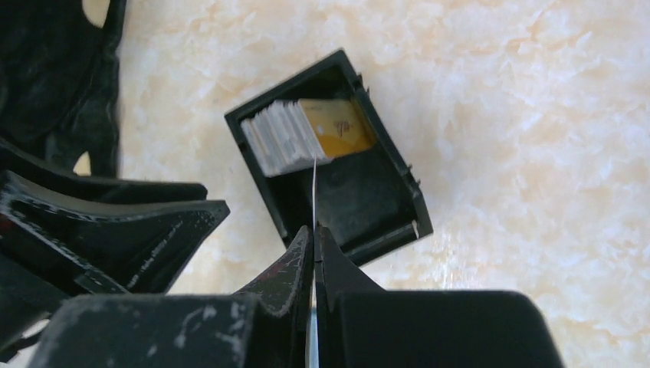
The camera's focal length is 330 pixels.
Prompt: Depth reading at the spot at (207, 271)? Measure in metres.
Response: Maybe 0.371 m.

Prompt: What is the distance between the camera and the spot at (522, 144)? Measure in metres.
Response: 0.330 m from the camera.

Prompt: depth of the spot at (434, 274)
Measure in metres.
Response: The depth is 0.336 m.

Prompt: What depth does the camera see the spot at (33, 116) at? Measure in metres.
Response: It's 0.359 m away.

